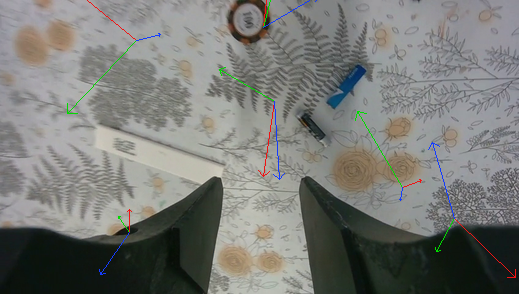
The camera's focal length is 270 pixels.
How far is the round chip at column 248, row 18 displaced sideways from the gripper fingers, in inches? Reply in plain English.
In the left-right direction, the round chip at column 248, row 18 is displaced from the claw by 0.5 inches to the left.

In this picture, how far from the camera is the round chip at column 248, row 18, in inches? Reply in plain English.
The distance from the camera to the round chip at column 248, row 18 is 9.3 inches.

